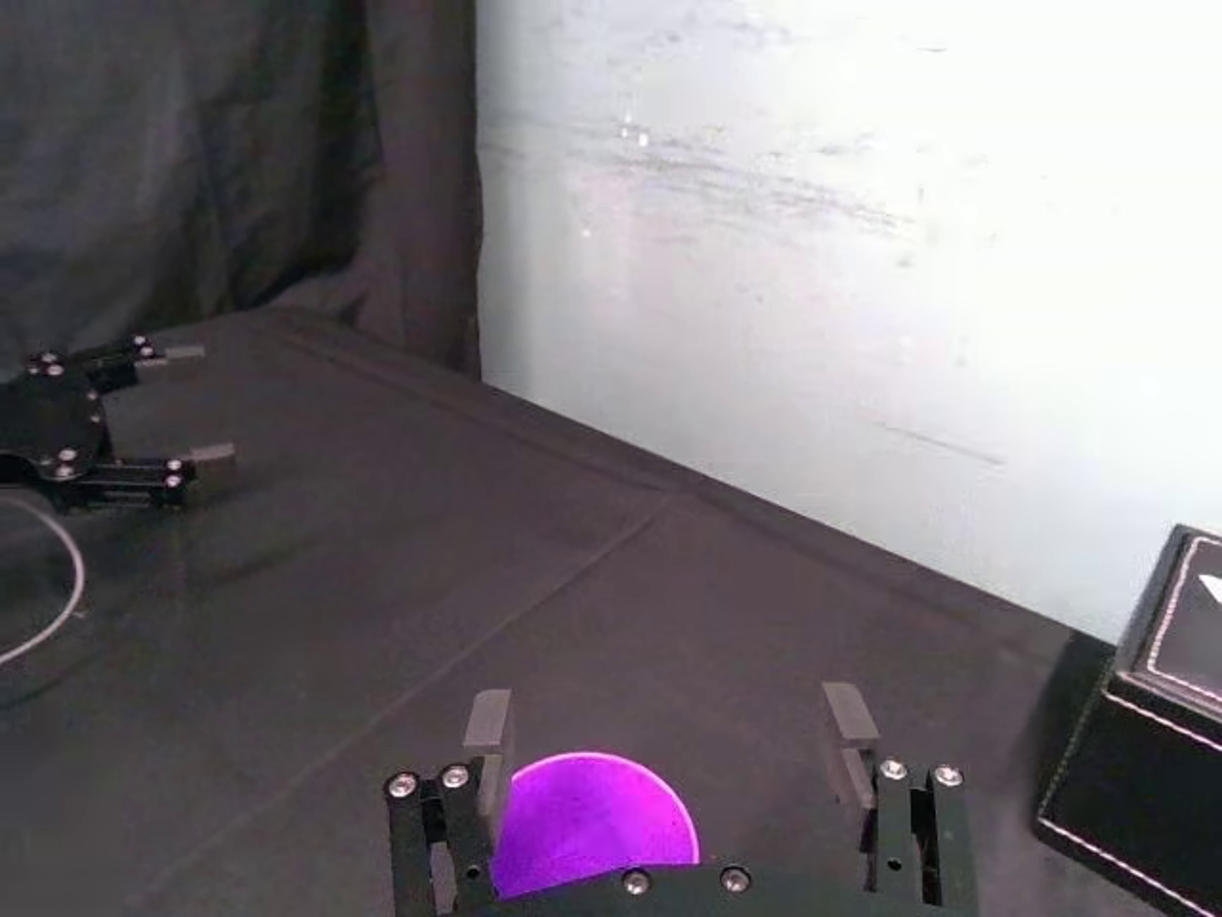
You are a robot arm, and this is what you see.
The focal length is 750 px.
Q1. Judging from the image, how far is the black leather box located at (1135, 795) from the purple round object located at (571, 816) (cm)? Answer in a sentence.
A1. I'd say 20.7 centimeters.

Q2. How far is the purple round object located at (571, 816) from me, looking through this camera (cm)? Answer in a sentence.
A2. The depth is 25.7 centimeters.

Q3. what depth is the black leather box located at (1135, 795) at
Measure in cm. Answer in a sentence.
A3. That's 27.4 centimeters.

